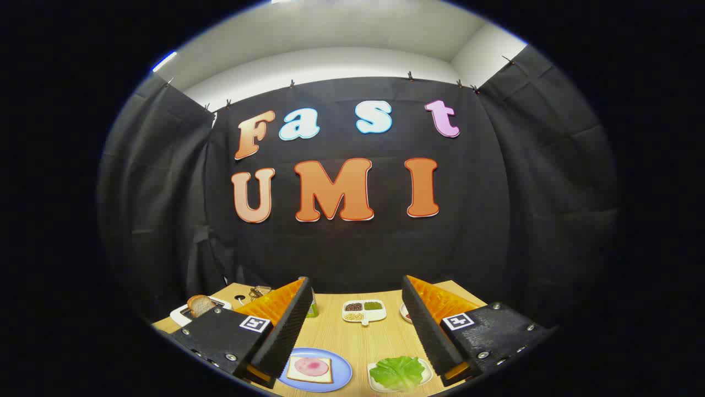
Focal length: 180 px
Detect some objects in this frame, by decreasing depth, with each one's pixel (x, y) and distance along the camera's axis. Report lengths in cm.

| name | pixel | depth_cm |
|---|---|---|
| orange letter | [239, 180] | 87.7 |
| orange letter | [251, 128] | 87.6 |
| blue letter | [302, 123] | 84.3 |
| blue letter | [375, 118] | 81.6 |
| pink letter | [440, 113] | 80.9 |
| orange letter | [350, 182] | 80.7 |
| orange letter | [423, 204] | 79.7 |
| white divided dish | [375, 315] | 52.3 |

